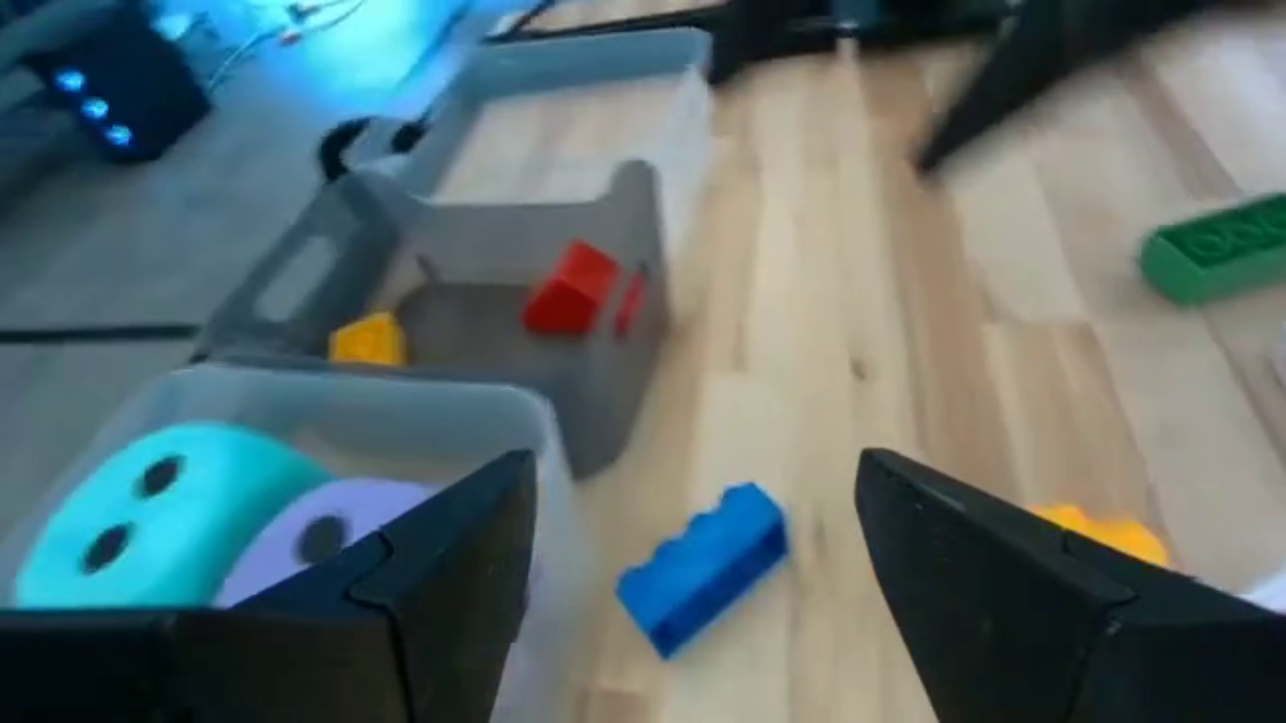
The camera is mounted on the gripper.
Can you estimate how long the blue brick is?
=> about 0.064 m
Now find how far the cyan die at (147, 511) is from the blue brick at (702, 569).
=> about 0.191 m
